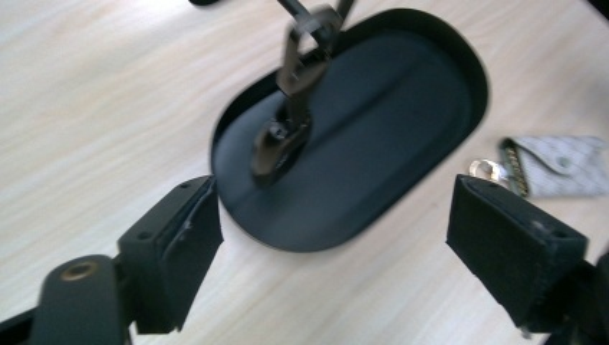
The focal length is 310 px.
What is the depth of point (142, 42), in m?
0.286
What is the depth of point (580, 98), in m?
0.370
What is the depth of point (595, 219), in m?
0.322
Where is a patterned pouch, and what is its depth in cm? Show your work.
Location: (552, 164)
Edges: (554, 137), (554, 196)
Size in pixels = 196 - 137 = 59 px
Actual size ≈ 6.1 cm
Distance = focal length * actual size / size in pixels = 310 * 6.1 / 59 = 32.1 cm
